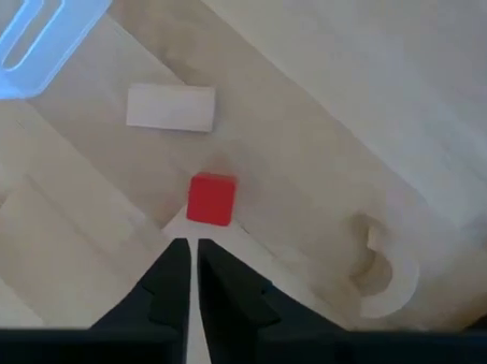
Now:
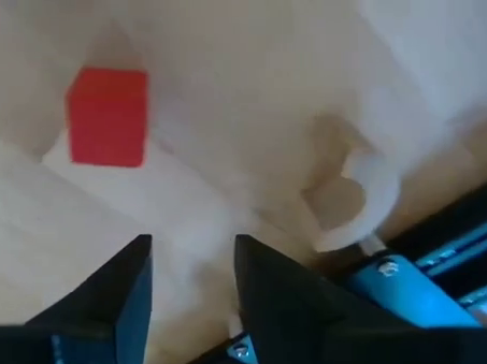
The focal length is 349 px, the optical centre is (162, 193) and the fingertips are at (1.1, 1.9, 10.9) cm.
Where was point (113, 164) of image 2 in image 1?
[210, 221]
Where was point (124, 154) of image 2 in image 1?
[218, 214]
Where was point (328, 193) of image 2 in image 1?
[369, 276]
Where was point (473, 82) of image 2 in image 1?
[475, 199]
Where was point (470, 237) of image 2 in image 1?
out of view
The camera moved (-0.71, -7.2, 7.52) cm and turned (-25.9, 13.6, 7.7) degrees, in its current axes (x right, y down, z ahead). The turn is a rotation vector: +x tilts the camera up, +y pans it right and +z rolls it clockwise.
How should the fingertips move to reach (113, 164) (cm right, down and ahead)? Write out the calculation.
Match in image 1: (210, 221)
Lens distortion: small
Without the rotation = (210, 221) rotated by (25.9, -13.6, -7.7) degrees = (118, 55)
Disparity in y = 55 − 164 = -109 px
Pixels from centre = 55 − 193 = -138 px
Depth = (focal length × move down − pixels from centre × move ahead) / disparity = (349 × (-7.2) − (-138) × 7.52) / (-109) = (-2512.8 − (-1037.76)) / (-109) = -1475.04 / (-109) = 13.5 cm
Right of the camera = (x − centre x) × depth / focal length = (113 − 162) × 13.5 / 349 = -1.9 cm
Down from the camera = (y − centre y) × depth / focal length = (164 − 193) × 13.5 / 349 = -1.1 cm
From the fingertips = (right, down, depth) − fingertips = (-1.9, -1.1, 13.5) − (1.1, 1.9, 10.9) = (-3.0, -3.0, 2.6) cm
If I closed now, would that point be between the fingertips? no
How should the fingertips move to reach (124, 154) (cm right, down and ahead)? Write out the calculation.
Match in image 1: (218, 214)
Lens distortion: small
Without the rotation = (218, 214) rotated by (25.9, -13.6, -7.7) degrees = (126, 46)
Disparity in y = 46 − 154 = -108 px
Pixels from centre = 46 − 193 = -147 px
Depth = (focal length × move down − pixels from centre × move ahead) / disparity = (349 × (-7.2) − (-147) × 7.52) / (-108) = (-2512.8 − (-1105.44)) / (-108) = -1407.36 / (-108) = 13.0 cm
Right of the camera = (x − centre x) × depth / focal length = (124 − 162) × 13.0 / 349 = -1.4 cm
Down from the camera = (y − centre y) × depth / focal length = (154 − 193) × 13.0 / 349 = -1.5 cm
From the fingertips = (right, down, depth) − fingertips = (-1.4, -1.5, 13.0) − (1.1, 1.9, 10.9) = (-2.5, -3.4, 2.1) cm
If I closed now, would that point be between the fingertips? no
